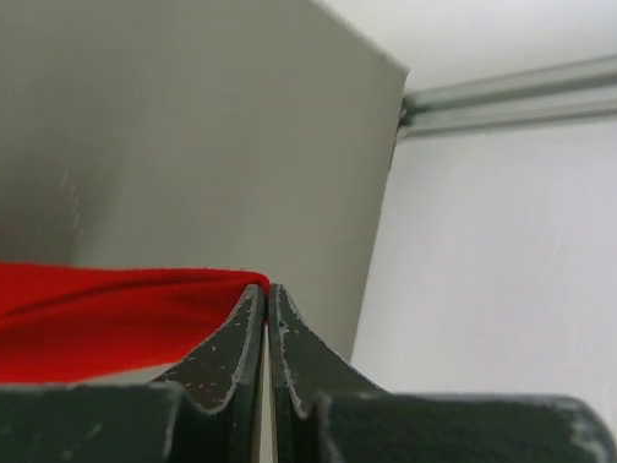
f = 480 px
<question>I'd like the distance from the camera to pixel (29, 191). [centimeters]</question>
<answer>approximately 19.3 cm</answer>
<question>Camera distance of pixel (298, 180)? [centimeters]</question>
<answer>approximately 29.6 cm</answer>
<question>So how far away from us is pixel (136, 45) in this picture? [centimeters]</question>
<answer>approximately 22.0 cm</answer>
<question>Between pixel (136, 45) and pixel (29, 191), what's the distance? [centimeters]</question>
<answer>approximately 8.4 cm</answer>
<question>Which has more distance from the camera: pixel (208, 104) or pixel (377, 134)?</question>
<answer>pixel (377, 134)</answer>
<question>How far does pixel (58, 243) lie from the point of view of this shot? [centimeters]</question>
<answer>approximately 20.2 cm</answer>
<question>Pixel (114, 153) — depth? [centimeters]</question>
<answer>approximately 21.6 cm</answer>
